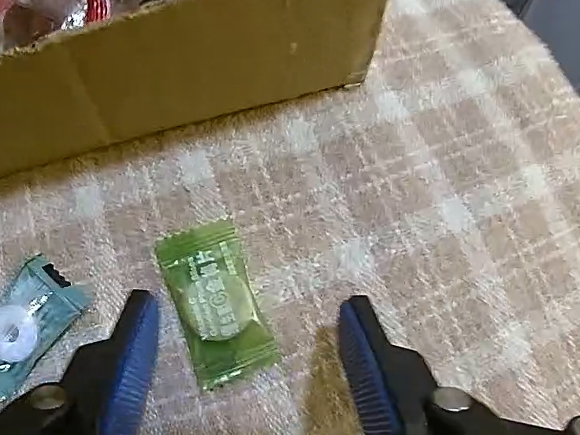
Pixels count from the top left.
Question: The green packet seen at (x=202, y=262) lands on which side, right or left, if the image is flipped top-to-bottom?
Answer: left

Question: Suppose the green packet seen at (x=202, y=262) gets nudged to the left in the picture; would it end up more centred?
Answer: no

